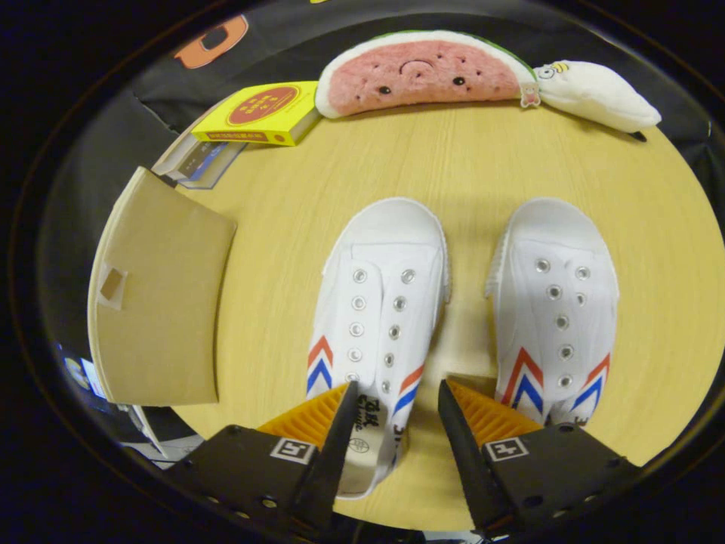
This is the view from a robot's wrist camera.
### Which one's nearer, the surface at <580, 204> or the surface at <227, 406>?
That's the surface at <580, 204>.

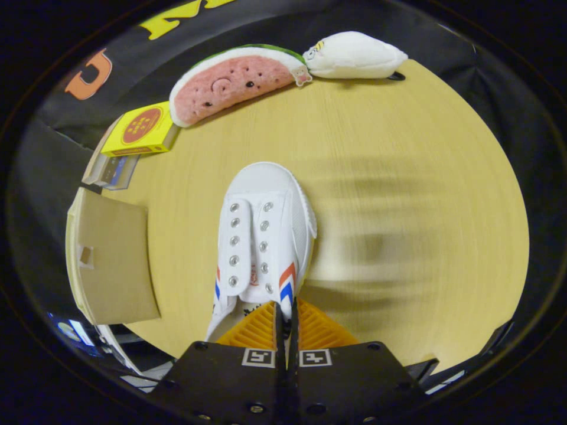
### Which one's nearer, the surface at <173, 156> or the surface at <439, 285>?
That's the surface at <439, 285>.

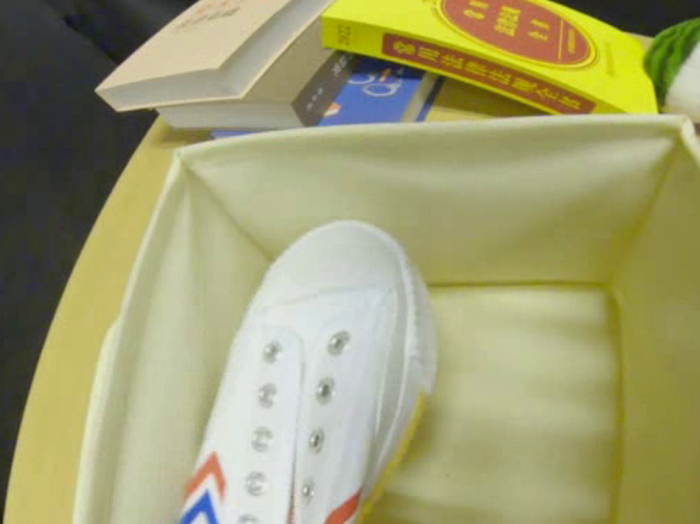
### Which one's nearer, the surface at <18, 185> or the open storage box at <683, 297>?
That's the open storage box at <683, 297>.

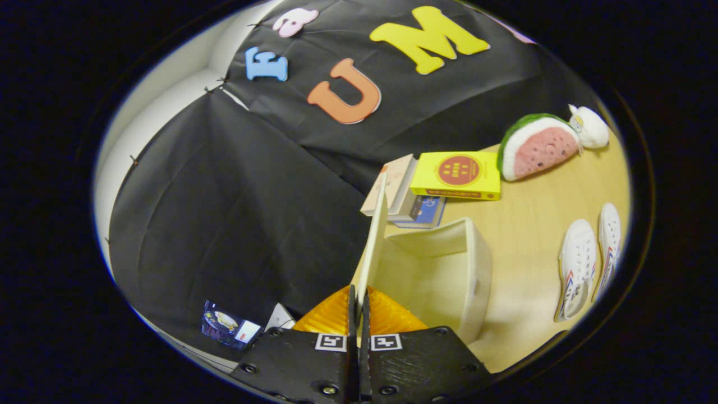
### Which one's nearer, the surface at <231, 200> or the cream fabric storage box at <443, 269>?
That's the cream fabric storage box at <443, 269>.

